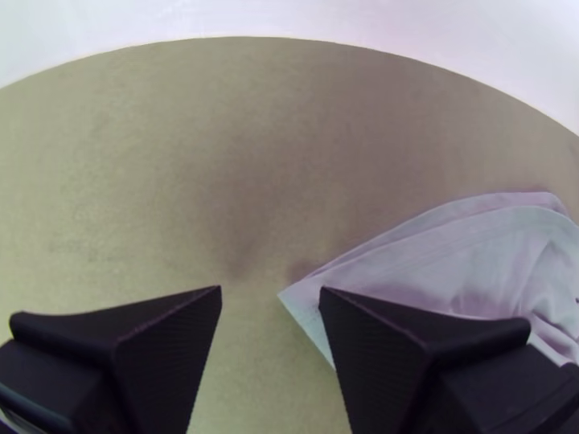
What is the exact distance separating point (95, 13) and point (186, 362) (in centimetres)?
21.8

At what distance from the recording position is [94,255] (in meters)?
0.115

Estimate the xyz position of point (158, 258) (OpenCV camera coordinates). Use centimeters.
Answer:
(-6.3, 2.0, 12.2)

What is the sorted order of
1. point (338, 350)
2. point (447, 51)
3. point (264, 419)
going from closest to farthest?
point (338, 350)
point (264, 419)
point (447, 51)

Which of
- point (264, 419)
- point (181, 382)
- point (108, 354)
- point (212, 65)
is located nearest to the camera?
point (108, 354)

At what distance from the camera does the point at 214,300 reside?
9.5 centimetres

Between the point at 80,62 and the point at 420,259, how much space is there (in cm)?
26.2

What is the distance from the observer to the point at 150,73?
0.141 metres

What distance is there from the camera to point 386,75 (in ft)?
0.574

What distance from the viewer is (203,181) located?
0.441 feet

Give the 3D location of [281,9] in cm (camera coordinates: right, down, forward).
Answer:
(-0.3, -14.8, 15.7)

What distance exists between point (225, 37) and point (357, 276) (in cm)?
17.3

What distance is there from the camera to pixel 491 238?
0.161m

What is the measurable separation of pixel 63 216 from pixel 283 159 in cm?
12.7

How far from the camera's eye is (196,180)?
5.26 inches

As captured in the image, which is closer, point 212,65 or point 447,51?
point 212,65

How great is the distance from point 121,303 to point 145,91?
122 mm

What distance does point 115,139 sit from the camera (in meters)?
0.129

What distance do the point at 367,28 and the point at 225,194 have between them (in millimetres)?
173

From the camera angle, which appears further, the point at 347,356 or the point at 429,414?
the point at 347,356

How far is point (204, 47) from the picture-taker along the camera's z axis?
15.2 cm

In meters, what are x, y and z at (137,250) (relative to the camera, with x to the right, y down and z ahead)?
(-0.074, 0.016, 0.121)
